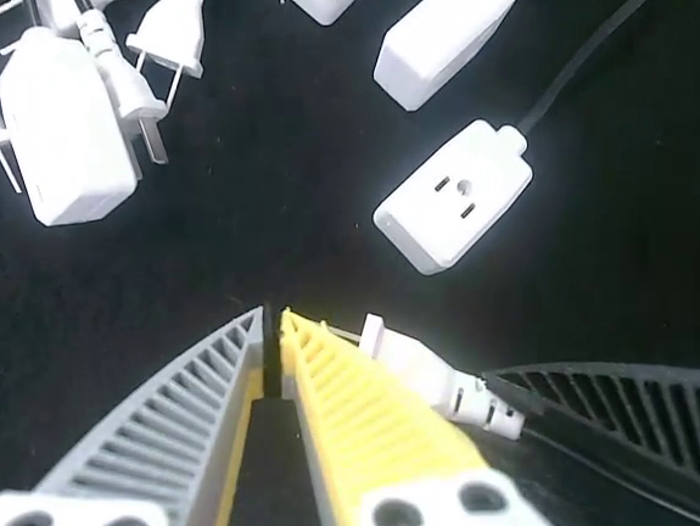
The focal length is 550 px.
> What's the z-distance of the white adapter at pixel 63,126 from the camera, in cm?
From the viewpoint of this photo, the white adapter at pixel 63,126 is 15.0 cm away.
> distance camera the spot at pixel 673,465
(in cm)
Looking through the camera, the spot at pixel 673,465 is about 9.0 cm away.
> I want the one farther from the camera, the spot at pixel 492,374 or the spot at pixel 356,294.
Of the spot at pixel 492,374 and the spot at pixel 356,294, the camera is farther from the spot at pixel 356,294.
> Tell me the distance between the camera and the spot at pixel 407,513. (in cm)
Relative to the camera, the spot at pixel 407,513 sits at a depth of 7.2 cm.
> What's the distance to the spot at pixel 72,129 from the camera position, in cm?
Looking through the camera, the spot at pixel 72,129 is about 15.0 cm away.
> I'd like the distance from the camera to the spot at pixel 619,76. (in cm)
The range from the camera to the spot at pixel 619,76 is 21.4 cm.
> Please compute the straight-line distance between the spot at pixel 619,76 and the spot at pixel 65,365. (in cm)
The Euclidean distance from the spot at pixel 619,76 to the spot at pixel 65,365 measures 22.0 cm.
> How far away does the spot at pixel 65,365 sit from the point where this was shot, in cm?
The estimated depth of the spot at pixel 65,365 from the camera is 16.7 cm.
